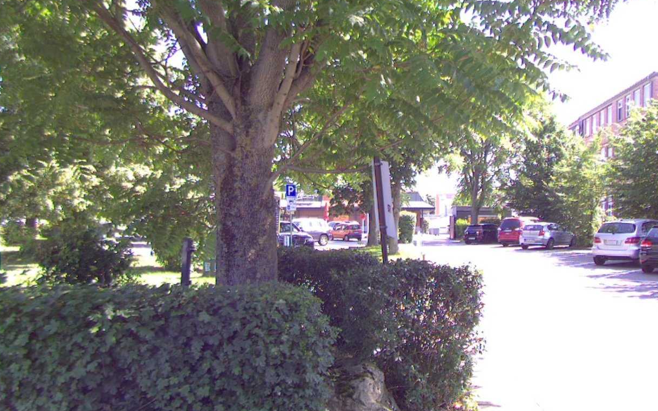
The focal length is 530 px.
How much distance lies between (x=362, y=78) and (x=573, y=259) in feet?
59.7

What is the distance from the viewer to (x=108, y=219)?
22.8 feet

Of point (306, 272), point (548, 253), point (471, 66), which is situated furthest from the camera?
point (548, 253)

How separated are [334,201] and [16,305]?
47.0 feet

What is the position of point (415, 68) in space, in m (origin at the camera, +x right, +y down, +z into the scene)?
(0.45, -0.69, 2.78)

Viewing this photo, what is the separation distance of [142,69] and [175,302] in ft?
16.7

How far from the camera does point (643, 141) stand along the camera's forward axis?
20212mm

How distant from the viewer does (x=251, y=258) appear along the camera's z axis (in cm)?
467

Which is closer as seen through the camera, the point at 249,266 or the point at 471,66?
the point at 471,66

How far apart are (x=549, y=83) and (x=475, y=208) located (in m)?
48.6

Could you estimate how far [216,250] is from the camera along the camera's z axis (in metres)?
4.59

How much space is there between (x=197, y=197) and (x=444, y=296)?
434 cm

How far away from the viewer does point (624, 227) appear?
1777 centimetres

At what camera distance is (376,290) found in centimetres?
337

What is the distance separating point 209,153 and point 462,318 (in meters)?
5.61

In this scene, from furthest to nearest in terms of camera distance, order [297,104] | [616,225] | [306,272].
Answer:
[616,225], [297,104], [306,272]

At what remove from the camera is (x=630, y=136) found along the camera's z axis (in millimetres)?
20985

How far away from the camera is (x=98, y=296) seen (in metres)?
4.46

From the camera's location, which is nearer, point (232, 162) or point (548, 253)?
point (232, 162)

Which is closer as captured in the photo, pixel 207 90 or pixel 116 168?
pixel 207 90

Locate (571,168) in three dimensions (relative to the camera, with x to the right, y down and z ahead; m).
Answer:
(13.03, -1.90, 28.04)

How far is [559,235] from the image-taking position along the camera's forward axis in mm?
29282

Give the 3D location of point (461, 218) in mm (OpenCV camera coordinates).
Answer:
(12681, 1184, 50293)
